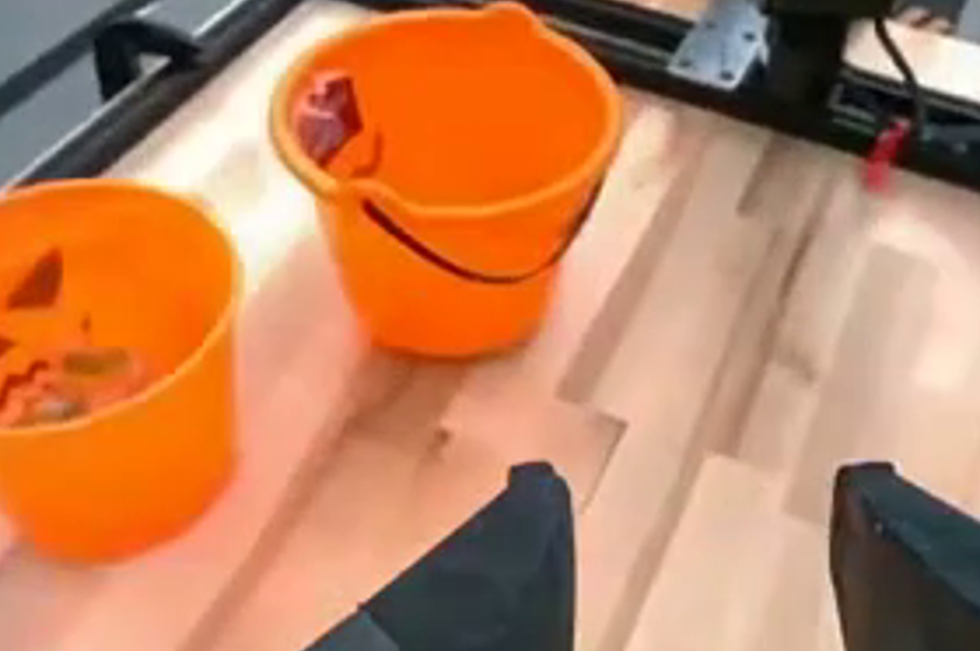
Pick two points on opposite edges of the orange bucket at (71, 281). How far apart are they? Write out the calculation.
Actual size: about 16.4 cm
Edge pixels: (50, 183), (50, 551)
Size in the image = 551 - 183 = 368 px
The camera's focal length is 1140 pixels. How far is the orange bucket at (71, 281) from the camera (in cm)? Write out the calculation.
Distance = focal length * actual size / size in the image = 1140 * 16.4 / 368 = 50.8 cm
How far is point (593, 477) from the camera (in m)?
0.57
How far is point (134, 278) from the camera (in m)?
0.55
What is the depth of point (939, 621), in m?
0.08
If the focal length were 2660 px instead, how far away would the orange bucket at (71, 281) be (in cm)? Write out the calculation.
Distance = focal length * actual size / size in the image = 2660 * 16.4 / 368 = 118.5 cm
